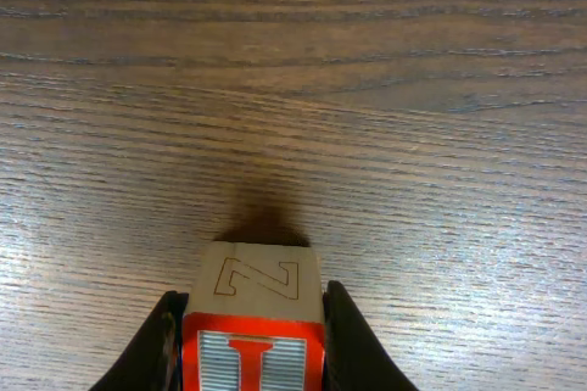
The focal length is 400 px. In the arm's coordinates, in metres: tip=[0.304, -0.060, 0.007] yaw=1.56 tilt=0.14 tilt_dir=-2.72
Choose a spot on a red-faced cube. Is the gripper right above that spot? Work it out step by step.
Red-faced cube: at (252, 331)
Spot straight below the gripper: (240, 312)
Gap right in the picture ≈ 0.003 m
Gap up in the picture ≈ 0.008 m (measured in the arm's xy plane; from this camera angle, the point appears below the landing spot)
Picture right, in the arm's axes = (cos(yaw), sin(yaw)) = (cos(1.56), sin(1.56)) = (0.011, 1.000)
Picture up, in the arm's axes = (-sin(yaw), cos(yaw)) = (-1.000, 0.011)
Move = gap right × picture right + gap up × picture up = 0.003 × (0.011, 1.000) + 0.008 × (-1.000, 0.011) = (-0.008, 0.003) m
Target = tip + move = (0.304, -0.060) + (-0.008, 0.003) = (0.296, -0.057) m
Length of the move = √((-0.008)² + 0.003²) = 0.009 m
Lined up (within 0.02 m)? 0.009 < 0.02, so yes
